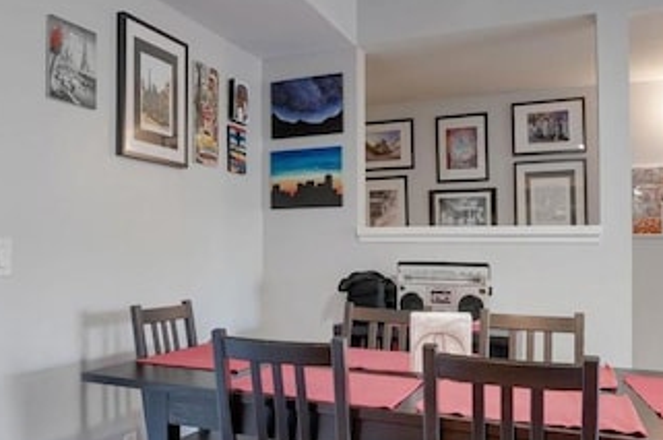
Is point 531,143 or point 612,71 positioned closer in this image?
point 612,71

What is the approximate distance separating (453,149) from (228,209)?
2102 millimetres

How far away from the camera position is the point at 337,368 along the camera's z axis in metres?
1.48

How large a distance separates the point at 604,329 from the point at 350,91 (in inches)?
68.6

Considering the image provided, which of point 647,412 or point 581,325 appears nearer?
point 647,412

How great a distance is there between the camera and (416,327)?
1973 mm

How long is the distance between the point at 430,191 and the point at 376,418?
347cm

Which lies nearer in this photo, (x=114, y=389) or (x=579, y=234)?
(x=114, y=389)

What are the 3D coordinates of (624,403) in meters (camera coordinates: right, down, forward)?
(0.74, 0.47, 1.69)

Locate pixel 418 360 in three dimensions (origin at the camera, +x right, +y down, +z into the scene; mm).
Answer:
(264, 441, 2013)

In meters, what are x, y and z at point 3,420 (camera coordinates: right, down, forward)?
(-1.08, 0.66, 1.99)

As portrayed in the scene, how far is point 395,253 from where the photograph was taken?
11.2ft

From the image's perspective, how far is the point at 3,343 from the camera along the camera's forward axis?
6.60ft

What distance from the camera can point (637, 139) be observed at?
4356mm

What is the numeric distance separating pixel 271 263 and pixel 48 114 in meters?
1.71

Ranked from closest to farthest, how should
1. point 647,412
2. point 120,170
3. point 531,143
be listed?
point 647,412
point 120,170
point 531,143

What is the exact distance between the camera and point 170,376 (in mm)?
1860

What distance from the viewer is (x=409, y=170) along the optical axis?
5.01 metres

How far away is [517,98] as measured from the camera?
4760mm

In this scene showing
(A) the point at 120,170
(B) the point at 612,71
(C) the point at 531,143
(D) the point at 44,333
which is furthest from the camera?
(C) the point at 531,143

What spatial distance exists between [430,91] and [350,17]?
1414mm

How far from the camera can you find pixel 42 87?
221cm

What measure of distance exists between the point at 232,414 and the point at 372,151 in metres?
3.64
